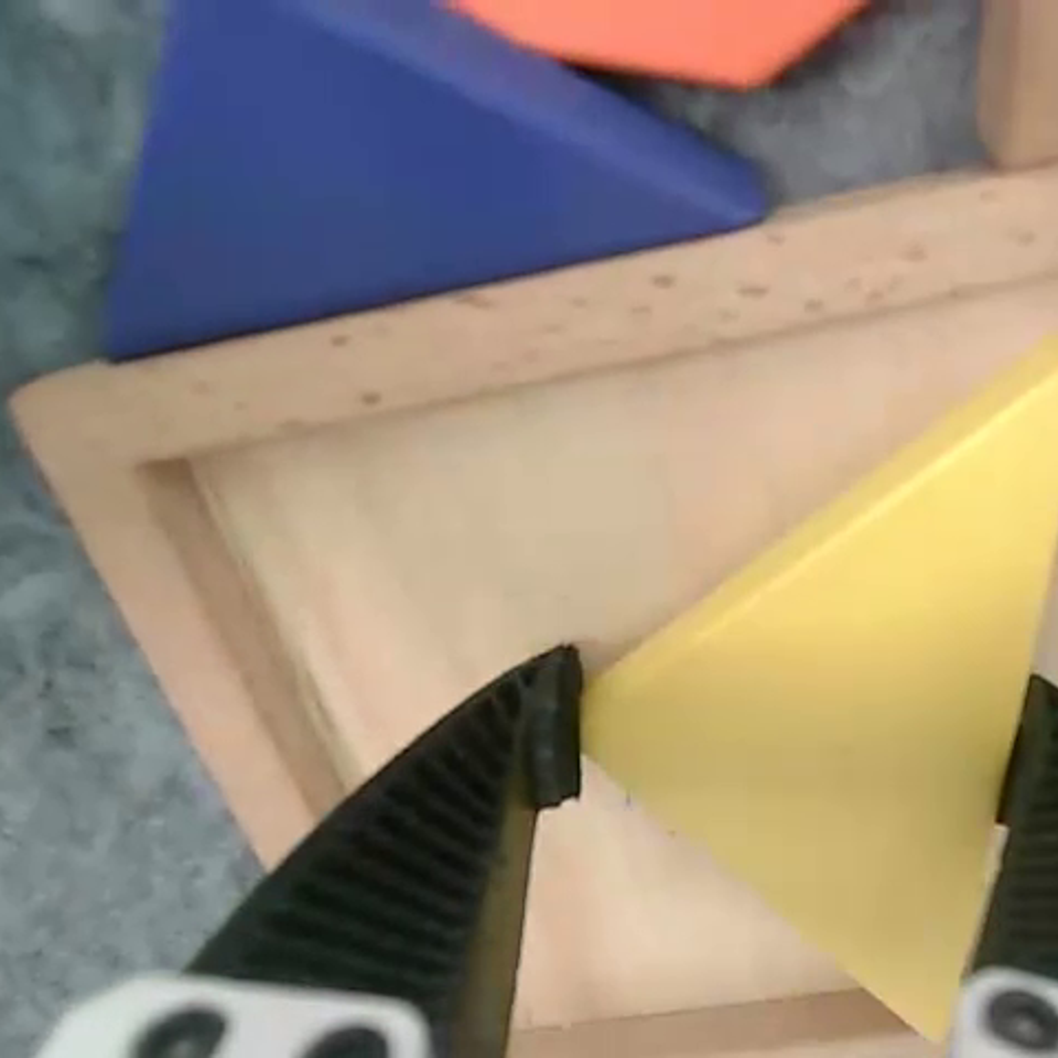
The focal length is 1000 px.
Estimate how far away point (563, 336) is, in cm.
10.9
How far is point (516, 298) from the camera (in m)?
0.107
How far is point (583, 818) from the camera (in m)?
0.147
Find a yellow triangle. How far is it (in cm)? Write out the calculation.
Pixel: (812, 726)
Edges: (682, 614), (1023, 687)
Span in the image = √((1023 - 682)² + (687 - 614)²) = 349 px
Actual span ≈ 3.9 cm
Distance = focal length · actual span / span in the image = 1000 · 3.9 / 349 = 11.2 cm
